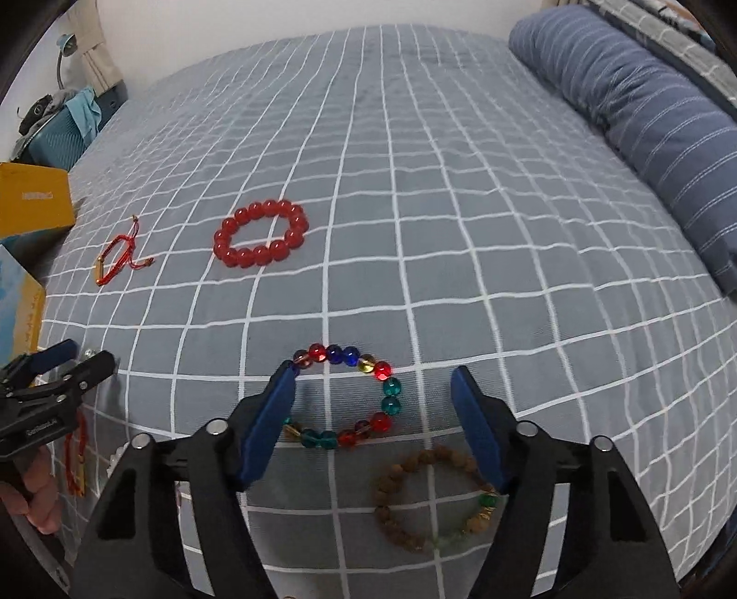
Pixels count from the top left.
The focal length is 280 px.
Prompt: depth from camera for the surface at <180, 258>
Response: About 19.6 cm

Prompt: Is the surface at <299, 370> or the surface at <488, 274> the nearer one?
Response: The surface at <299, 370>

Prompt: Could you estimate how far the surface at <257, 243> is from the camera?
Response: About 20.1 cm

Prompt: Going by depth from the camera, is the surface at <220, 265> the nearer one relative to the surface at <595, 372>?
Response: No

